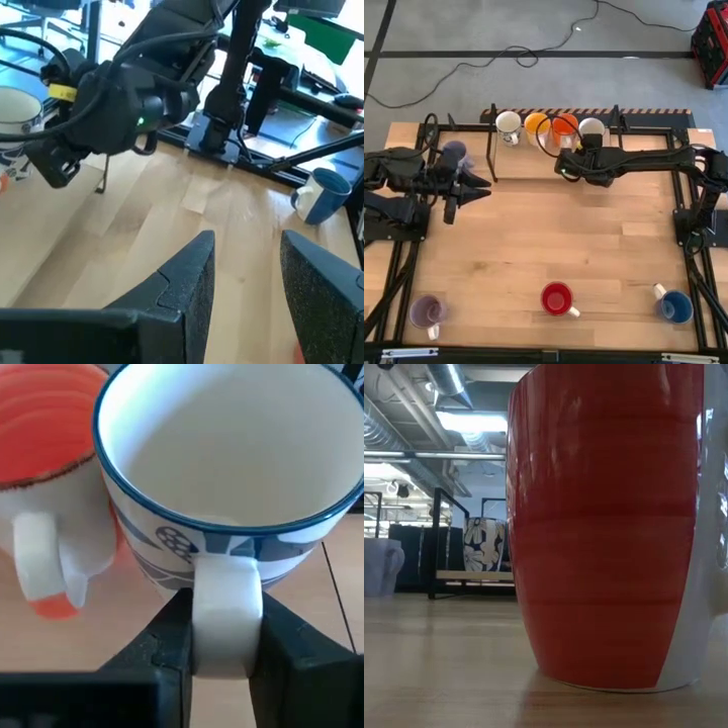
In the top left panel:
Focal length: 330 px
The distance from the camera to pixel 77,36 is 314 cm.
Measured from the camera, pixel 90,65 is 38 cm away.
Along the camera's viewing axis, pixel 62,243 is 50 cm out.
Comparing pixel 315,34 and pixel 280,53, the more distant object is pixel 315,34.
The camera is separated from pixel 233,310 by 47 cm.
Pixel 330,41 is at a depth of 298 cm.
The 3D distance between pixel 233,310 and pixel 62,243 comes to 27 cm.
